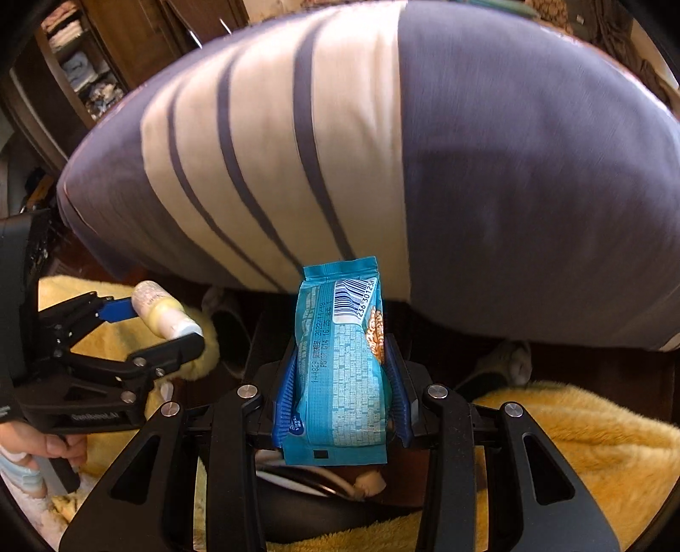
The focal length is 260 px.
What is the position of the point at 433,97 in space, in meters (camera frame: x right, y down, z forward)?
(0.040, -0.078, 0.086)

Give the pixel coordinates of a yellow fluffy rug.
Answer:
[573, 445]

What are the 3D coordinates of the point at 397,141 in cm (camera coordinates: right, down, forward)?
(2.6, -6.1, 10.1)

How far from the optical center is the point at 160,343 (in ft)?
0.41

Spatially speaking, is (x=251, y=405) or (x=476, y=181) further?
(x=476, y=181)

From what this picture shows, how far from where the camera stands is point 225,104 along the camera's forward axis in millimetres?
117

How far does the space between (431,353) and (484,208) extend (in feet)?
1.34

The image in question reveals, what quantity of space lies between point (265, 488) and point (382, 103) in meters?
0.39

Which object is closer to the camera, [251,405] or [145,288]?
[251,405]

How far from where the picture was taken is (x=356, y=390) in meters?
0.09

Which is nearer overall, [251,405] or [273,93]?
[251,405]

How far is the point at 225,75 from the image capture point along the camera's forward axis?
110 mm

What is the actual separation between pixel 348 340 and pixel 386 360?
18 millimetres

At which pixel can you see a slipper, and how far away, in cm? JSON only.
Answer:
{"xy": [505, 361], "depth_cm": 37.2}

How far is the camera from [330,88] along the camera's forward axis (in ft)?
0.32

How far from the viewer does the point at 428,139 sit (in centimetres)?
9.6

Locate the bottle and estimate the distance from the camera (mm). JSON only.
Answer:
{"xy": [163, 312], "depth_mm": 149}

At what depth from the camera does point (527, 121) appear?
7.5 centimetres

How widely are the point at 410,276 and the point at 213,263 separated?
213mm

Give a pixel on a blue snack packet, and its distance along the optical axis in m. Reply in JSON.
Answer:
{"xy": [340, 374], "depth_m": 0.093}

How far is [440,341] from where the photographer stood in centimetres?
46.1
